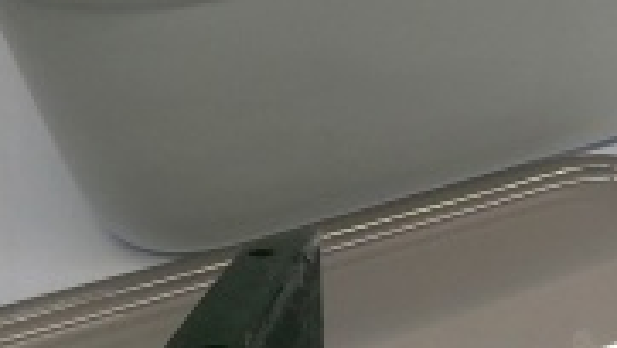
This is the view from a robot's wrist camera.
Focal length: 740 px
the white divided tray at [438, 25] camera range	7.0 in.
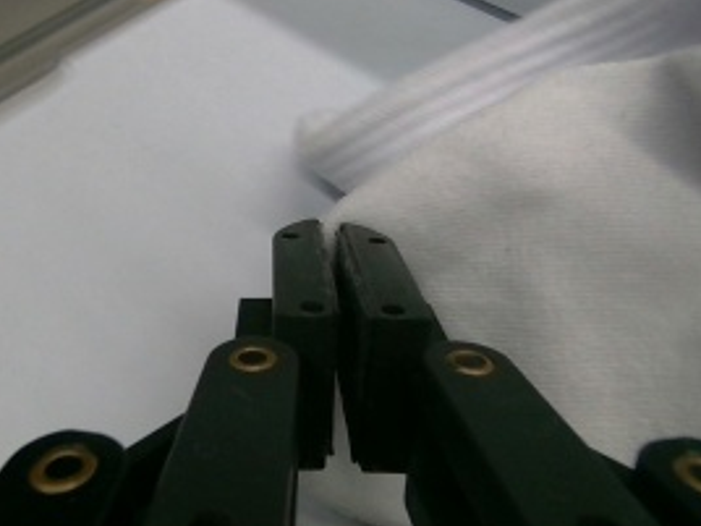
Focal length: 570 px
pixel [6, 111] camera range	6.1 in.
